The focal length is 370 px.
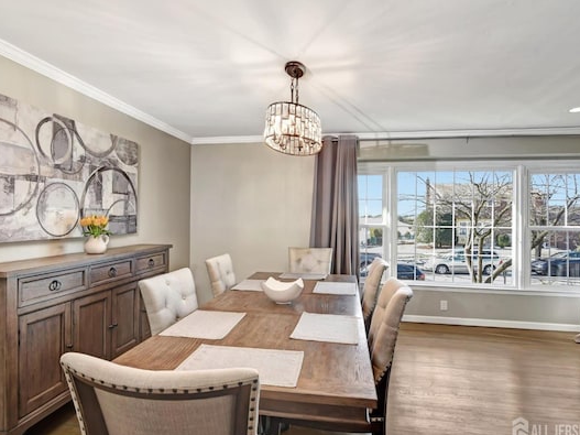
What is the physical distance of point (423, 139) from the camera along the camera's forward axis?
14.7 ft

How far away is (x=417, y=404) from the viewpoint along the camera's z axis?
2587mm

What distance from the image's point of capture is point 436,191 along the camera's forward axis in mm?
4651

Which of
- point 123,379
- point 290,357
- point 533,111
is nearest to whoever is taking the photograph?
point 123,379

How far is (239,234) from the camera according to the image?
188 inches

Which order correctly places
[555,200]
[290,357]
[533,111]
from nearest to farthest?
[290,357]
[533,111]
[555,200]

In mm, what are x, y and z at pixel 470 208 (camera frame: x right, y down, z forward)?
(2215, -109, 4593)

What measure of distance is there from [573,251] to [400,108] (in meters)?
2.89

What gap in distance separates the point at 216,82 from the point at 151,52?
600 millimetres

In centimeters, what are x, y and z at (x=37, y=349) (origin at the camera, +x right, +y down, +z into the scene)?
(-143, 75, 203)

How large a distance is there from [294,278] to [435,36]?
2060 millimetres

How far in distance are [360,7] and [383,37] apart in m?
0.36

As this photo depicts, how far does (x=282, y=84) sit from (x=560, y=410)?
304cm

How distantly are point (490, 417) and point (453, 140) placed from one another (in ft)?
9.99

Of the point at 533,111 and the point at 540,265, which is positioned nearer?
the point at 533,111

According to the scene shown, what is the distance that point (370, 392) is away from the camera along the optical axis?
3.83ft

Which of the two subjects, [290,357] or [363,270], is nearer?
[290,357]

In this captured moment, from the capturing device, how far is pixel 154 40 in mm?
2129

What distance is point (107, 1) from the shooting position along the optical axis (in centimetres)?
174

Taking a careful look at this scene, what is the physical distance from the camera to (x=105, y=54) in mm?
2317

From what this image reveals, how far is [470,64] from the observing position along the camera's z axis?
2.49m

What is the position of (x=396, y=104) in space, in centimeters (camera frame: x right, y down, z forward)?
(97, -103, 337)

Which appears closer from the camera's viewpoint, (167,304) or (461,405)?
(167,304)
